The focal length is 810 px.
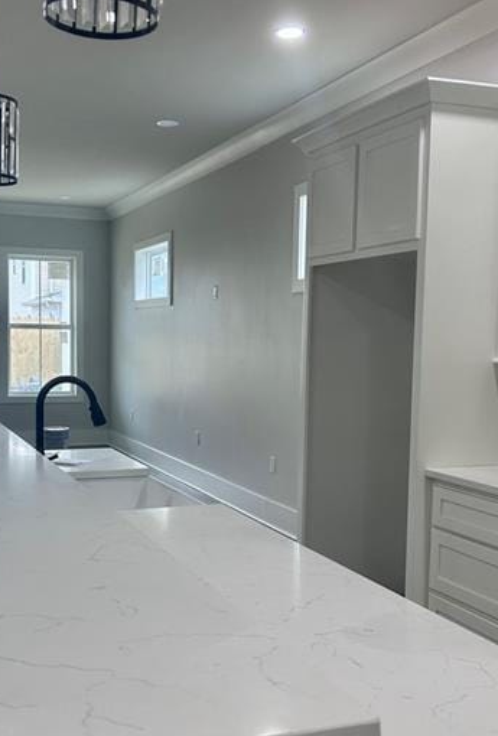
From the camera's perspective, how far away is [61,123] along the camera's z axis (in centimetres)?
573

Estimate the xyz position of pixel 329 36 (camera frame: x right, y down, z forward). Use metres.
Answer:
(0.40, -1.64, 4.07)

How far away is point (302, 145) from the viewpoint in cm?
387

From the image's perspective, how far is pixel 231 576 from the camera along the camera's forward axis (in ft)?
5.22

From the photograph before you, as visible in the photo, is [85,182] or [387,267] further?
[85,182]

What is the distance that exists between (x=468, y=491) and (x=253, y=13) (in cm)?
238

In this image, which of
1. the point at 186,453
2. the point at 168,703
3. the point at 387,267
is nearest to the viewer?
the point at 168,703

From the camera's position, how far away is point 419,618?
55.7 inches

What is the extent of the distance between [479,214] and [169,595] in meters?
2.53

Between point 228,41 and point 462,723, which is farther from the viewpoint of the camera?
point 228,41

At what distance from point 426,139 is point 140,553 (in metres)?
2.34

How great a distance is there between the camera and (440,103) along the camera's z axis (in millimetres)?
3018

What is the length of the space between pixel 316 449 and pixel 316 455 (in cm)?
3

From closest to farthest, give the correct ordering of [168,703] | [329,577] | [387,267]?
[168,703], [329,577], [387,267]

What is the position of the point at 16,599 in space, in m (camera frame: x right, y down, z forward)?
(-0.27, 0.27, 0.91)

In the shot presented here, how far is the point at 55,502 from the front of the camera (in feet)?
5.12

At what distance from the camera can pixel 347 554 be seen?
390 cm

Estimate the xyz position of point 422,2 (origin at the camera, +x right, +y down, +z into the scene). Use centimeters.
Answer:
(76, -162, 365)

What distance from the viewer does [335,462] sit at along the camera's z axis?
388 centimetres

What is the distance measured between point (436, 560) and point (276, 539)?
1418mm

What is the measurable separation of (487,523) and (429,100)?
60.7 inches

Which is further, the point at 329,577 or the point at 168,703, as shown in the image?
the point at 329,577

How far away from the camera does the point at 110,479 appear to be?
331 cm
